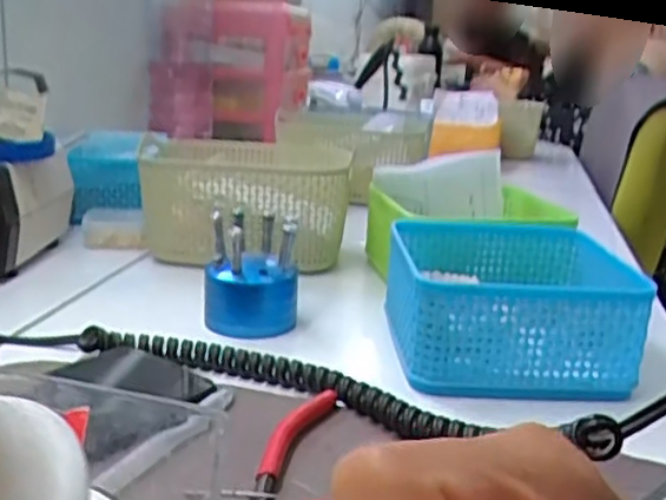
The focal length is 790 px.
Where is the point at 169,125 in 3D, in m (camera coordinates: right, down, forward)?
(-0.221, -0.168, 1.059)

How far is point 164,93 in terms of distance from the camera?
1015mm

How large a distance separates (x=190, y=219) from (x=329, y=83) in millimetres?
806

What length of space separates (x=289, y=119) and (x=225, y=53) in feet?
1.074

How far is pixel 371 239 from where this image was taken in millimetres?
632

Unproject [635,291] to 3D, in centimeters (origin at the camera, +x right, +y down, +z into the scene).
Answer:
(15.6, 2.2, 40.9)

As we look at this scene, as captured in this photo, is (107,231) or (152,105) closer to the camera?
(107,231)

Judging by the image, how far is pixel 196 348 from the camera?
431 mm

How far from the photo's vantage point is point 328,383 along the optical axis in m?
0.400

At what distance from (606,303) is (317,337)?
174mm

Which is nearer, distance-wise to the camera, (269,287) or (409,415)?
(409,415)

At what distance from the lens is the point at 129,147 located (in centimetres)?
77.4

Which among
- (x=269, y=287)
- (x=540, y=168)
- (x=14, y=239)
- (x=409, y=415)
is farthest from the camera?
(x=540, y=168)

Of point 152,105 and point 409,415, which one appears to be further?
point 152,105

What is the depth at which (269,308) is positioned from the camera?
476 millimetres

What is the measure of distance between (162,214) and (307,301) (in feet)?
0.522

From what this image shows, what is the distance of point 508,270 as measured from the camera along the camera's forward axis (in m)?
0.524

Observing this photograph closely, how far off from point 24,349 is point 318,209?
0.761ft

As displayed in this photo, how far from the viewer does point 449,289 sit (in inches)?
15.78

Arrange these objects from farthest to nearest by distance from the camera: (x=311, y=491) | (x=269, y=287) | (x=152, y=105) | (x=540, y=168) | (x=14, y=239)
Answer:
(x=540, y=168) > (x=152, y=105) > (x=14, y=239) > (x=269, y=287) > (x=311, y=491)

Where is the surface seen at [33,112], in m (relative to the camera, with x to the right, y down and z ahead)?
(-0.213, -0.098, 0.557)

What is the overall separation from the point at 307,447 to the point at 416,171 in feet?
1.029

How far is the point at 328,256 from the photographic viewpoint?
60.8 cm
